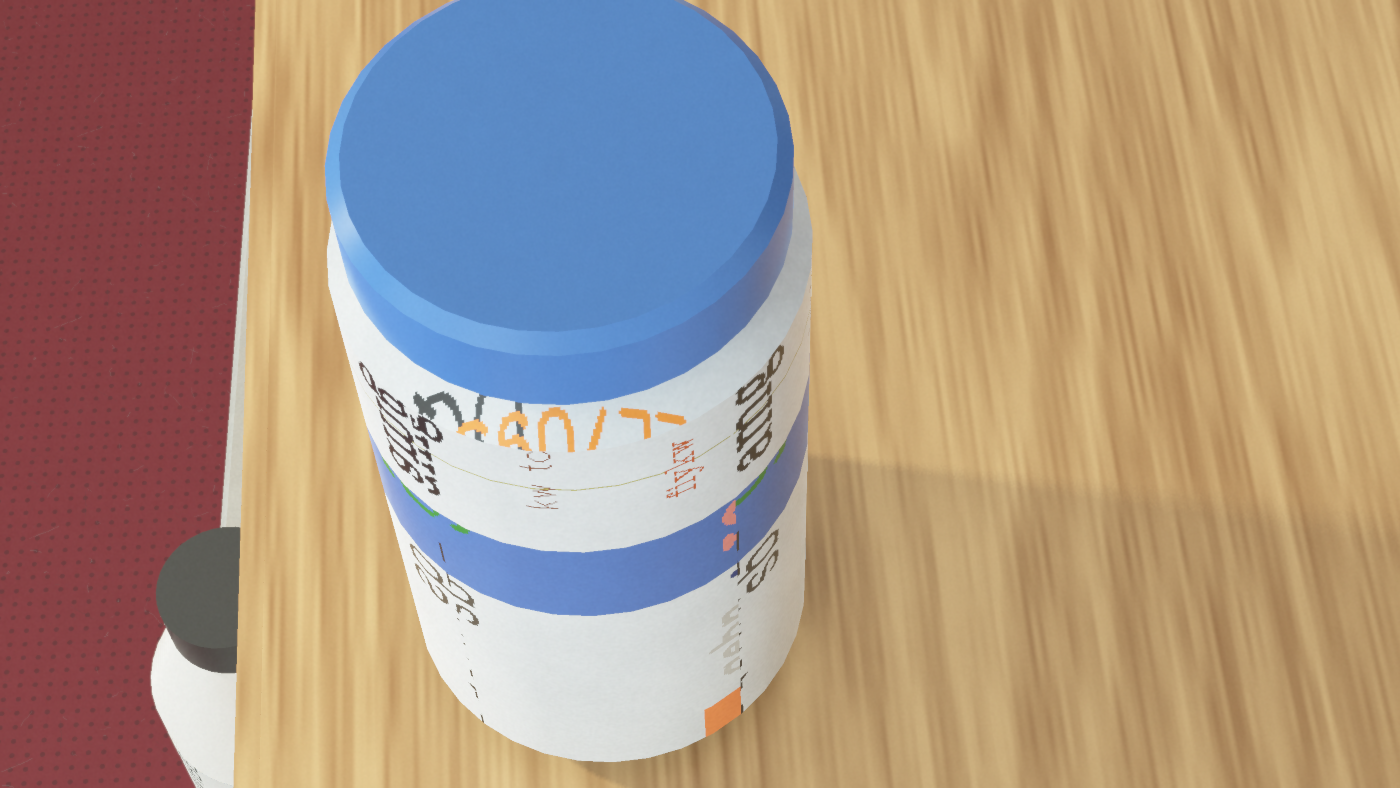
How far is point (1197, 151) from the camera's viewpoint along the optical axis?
450 mm

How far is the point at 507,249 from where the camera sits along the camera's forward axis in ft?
0.971

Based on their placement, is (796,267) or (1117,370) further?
(1117,370)

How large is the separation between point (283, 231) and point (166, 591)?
14.1 centimetres

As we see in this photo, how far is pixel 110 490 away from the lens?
5.782 ft

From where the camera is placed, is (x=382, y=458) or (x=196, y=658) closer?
(x=382, y=458)

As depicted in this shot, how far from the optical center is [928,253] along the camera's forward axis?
0.440 meters

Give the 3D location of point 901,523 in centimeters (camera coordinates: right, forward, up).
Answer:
(3.3, 41.3, -2.1)

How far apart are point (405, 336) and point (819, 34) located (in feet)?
0.609

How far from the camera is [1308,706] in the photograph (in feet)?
1.295

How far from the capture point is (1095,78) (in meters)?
0.459

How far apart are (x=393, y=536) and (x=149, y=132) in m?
1.568

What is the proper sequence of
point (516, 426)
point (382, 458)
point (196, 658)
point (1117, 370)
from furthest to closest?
point (196, 658) → point (1117, 370) → point (382, 458) → point (516, 426)

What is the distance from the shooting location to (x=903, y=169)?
1.475ft

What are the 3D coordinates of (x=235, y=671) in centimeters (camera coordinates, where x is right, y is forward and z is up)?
(-10.3, 56.2, -6.2)

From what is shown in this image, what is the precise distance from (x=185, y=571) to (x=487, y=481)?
0.865 ft

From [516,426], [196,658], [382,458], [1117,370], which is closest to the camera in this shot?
[516,426]

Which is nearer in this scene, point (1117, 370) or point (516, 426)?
point (516, 426)

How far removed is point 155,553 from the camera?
1736mm

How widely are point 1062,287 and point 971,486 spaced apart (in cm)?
4.3

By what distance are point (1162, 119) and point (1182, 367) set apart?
2.05 inches

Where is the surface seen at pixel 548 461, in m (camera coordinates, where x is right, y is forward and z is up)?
(-0.018, 0.307, -0.008)

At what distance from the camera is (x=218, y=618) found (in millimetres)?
555
